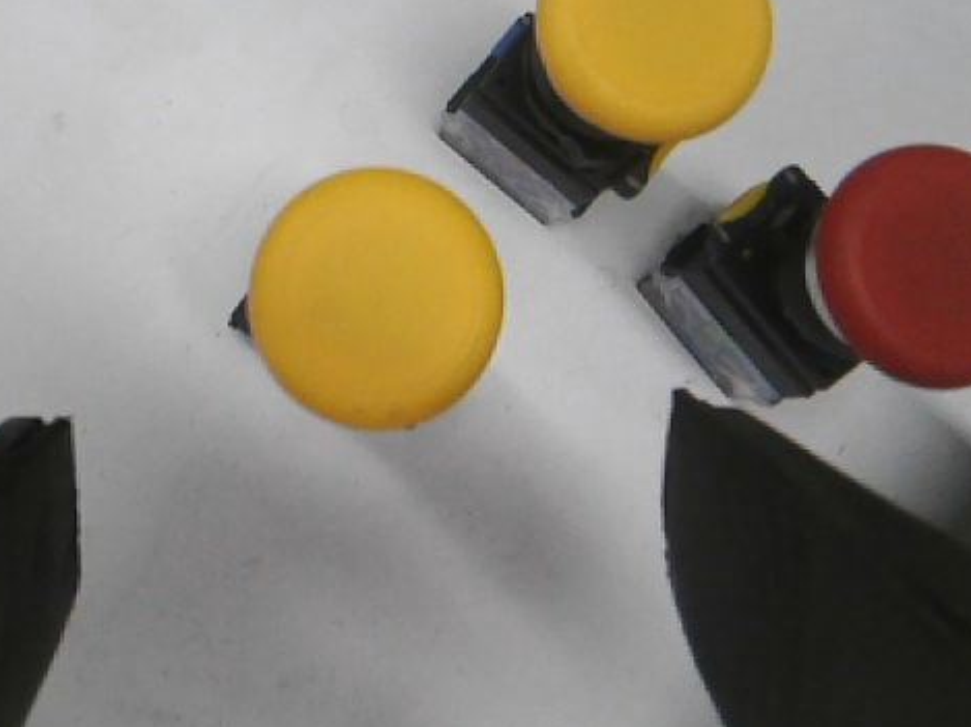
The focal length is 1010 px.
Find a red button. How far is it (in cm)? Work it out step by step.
Position in the image: (922, 243)
Opposite edges: (923, 146), (923, 384)
Span in pixels = 384 − 146 = 238 px
True span ≈ 3.8 cm
Distance = focal length × true span / span in pixels = 1010 × 3.8 / 238 = 16.1 cm
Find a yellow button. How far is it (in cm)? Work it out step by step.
Position in the image: (375, 288)
Opposite edges: (286, 208), (466, 388)
Span in pixels = √((466 − 286)² + (388 − 208)²) = 255 px
True span ≈ 3.7 cm
Distance = focal length × true span / span in pixels = 1010 × 3.7 / 255 = 14.7 cm
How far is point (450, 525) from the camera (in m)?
0.219
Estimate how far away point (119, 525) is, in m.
0.211
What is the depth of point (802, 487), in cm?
9.2
